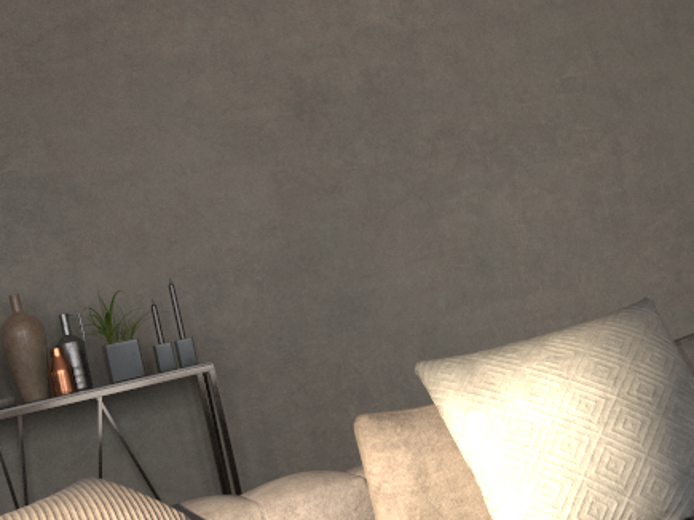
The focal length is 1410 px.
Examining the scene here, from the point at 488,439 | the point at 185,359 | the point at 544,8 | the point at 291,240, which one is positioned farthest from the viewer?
the point at 544,8

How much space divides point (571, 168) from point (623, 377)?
117 inches

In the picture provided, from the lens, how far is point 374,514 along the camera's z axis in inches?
107

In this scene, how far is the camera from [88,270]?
5.02 m

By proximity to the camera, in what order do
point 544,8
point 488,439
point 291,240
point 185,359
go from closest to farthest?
point 488,439 < point 185,359 < point 291,240 < point 544,8

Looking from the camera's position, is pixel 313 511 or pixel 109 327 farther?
pixel 109 327

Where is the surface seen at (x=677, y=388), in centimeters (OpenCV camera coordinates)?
(63, 25, 264)

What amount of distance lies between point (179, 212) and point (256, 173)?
31 centimetres

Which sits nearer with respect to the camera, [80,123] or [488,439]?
[488,439]

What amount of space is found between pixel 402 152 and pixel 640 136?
39.8 inches

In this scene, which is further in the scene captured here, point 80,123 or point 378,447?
point 80,123

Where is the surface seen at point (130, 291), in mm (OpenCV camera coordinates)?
(-747, 108, 5049)

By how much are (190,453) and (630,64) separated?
7.58 feet

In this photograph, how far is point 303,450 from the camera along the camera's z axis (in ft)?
16.9

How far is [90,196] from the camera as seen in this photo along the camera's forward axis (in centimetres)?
504

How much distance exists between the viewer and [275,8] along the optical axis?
5268 mm

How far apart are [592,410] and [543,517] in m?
0.23

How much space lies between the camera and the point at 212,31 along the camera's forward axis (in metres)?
5.21

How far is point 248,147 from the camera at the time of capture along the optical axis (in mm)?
5199

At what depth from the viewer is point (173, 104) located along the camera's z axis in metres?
5.14

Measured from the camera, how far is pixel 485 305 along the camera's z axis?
5.37 meters

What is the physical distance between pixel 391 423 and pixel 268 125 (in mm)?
2701

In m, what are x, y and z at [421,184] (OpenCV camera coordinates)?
(0.29, -0.29, 5.35)
